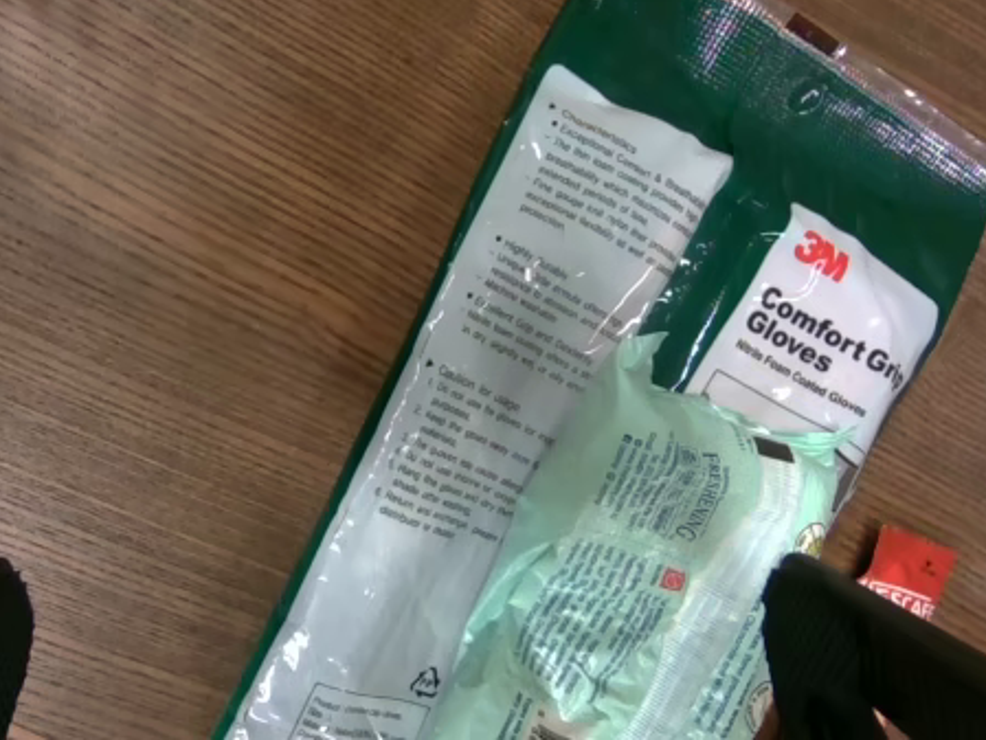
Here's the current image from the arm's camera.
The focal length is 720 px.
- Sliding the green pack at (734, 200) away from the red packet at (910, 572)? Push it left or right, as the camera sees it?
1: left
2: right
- 1
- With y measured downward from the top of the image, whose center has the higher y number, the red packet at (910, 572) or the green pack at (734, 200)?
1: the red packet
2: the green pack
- 1
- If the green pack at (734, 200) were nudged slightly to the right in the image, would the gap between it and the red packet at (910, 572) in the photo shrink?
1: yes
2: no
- 1
